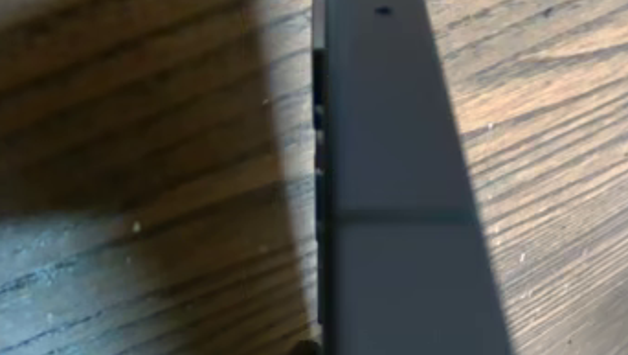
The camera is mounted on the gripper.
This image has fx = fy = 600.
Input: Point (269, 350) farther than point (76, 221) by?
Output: roughly 39 mm
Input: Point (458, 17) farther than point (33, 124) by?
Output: roughly 29 mm
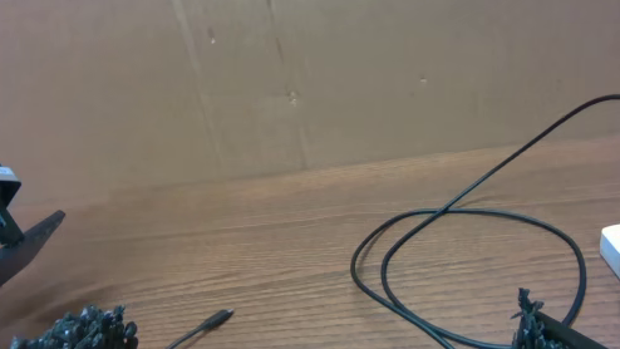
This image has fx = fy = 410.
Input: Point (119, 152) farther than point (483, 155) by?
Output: roughly 151 mm
